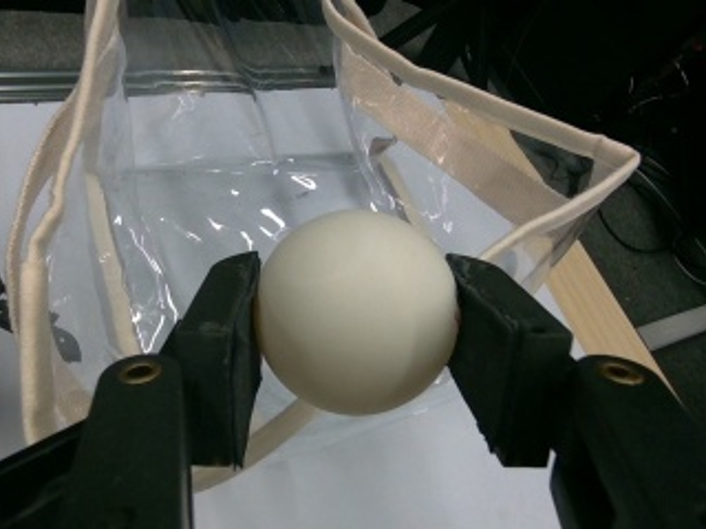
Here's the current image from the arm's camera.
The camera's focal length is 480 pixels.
Check: the spot at (186, 270) nearer than 140 mm to camera? Yes or no?
Answer: No
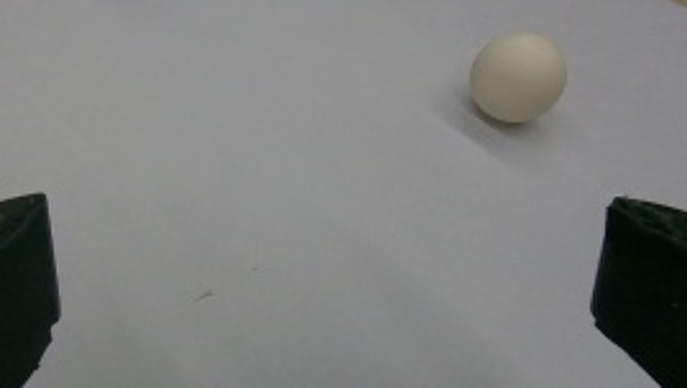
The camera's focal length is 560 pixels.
Check: the spot at (215, 16) nearer than 100 mm to camera? Yes or no?
Answer: No
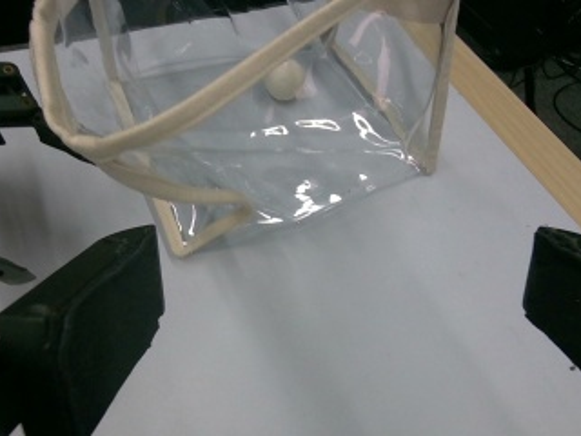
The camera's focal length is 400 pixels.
Check: the spot at (311, 342) nearer than 600 mm to camera? Yes or no?
Answer: Yes
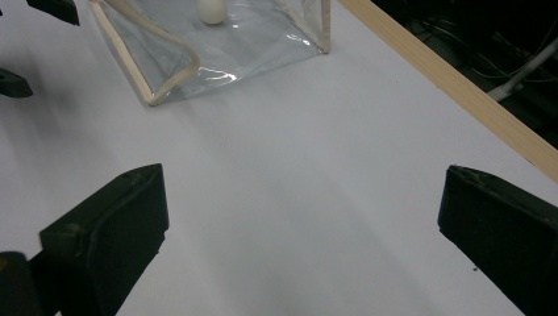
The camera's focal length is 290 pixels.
Check: the spot at (487, 117) nearer than 700 mm to camera? Yes or no?
Answer: Yes
